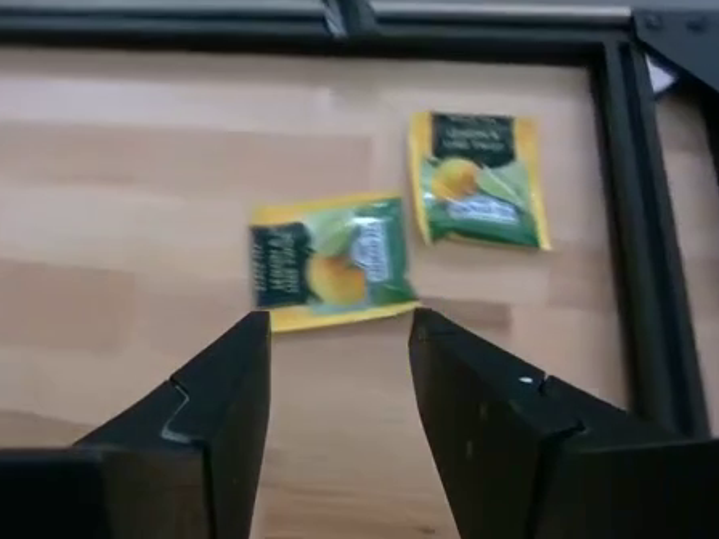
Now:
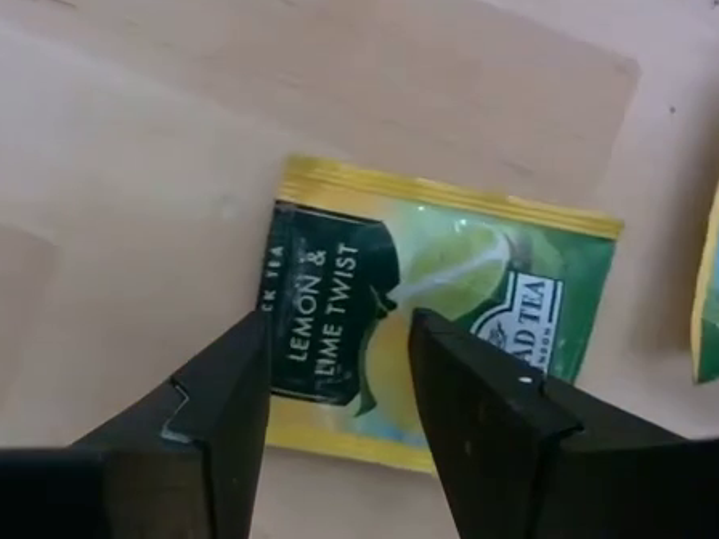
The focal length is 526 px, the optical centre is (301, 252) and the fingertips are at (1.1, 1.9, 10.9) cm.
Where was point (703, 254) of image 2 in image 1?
[415, 194]
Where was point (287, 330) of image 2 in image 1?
[268, 276]
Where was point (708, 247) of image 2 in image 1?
[417, 191]
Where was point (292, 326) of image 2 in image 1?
[271, 274]
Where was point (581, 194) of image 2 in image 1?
[361, 188]
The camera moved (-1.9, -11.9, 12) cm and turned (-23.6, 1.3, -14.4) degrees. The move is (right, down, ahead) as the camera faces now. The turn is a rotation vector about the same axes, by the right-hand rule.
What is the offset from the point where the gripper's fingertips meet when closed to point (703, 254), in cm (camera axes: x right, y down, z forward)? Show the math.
Same point in image 1: (415, 194)
Lens distortion: small
Without the rotation = (415, 194) rotated by (23.6, -1.3, 14.4) degrees = (458, -11)
Disparity in y = -11 - 254 = -265 px
Pixels from centre = -11 - 252 = -263 px
Depth = (focal length * move down - pixels from centre * move ahead) / disparity = (526 * (-11.9) - (-263) * 12) / (-265) = (-6259.4 - (-3156)) / (-265) = -3103.4 / (-265) = 11.7 cm
Right of the camera: about 9.1 cm
Down from the camera: about 0.0 cm
From the fingertips = (right, down, depth) - fingertips = (9.1, 0.0, 11.7) - (1.1, 1.9, 10.9) = (8.0, -1.9, 0.8) cm
If I closed now, would that point be between the fingertips? no
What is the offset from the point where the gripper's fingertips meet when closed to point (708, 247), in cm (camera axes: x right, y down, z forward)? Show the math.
Same point in image 1: (417, 191)
Lens distortion: small
Without the rotation = (417, 191) rotated by (23.6, -1.3, 14.4) degrees = (462, -14)
Disparity in y = -14 - 247 = -261 px
Pixels from centre = -14 - 252 = -266 px
Depth = (focal length * move down - pixels from centre * move ahead) / disparity = (526 * (-11.9) - (-266) * 12) / (-261) = (-6259.4 - (-3192)) / (-261) = -3067.4 / (-261) = 11.8 cm
Right of the camera: about 9.3 cm
Down from the camera: about -0.1 cm
From the fingertips = (right, down, depth) - fingertips = (9.3, -0.1, 11.8) - (1.1, 1.9, 10.9) = (8.2, -2.0, 0.9) cm
If I closed now, would that point be between the fingertips? no
